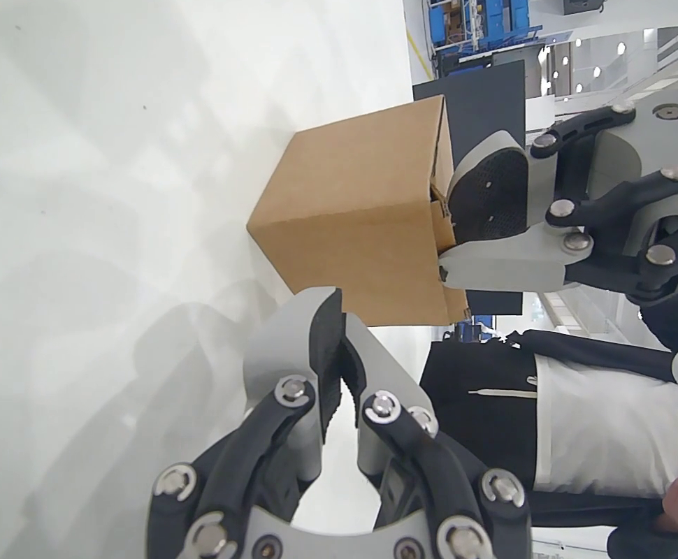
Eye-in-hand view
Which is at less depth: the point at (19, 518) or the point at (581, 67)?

The point at (19, 518)

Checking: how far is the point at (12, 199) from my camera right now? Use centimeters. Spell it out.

Eight centimetres

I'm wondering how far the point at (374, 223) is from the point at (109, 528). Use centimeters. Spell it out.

Fifteen centimetres

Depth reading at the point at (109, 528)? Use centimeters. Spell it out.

Nine centimetres

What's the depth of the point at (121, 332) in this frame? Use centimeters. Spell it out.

Ten centimetres

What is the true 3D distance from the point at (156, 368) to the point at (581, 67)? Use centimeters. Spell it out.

Nine hundred thirty-five centimetres

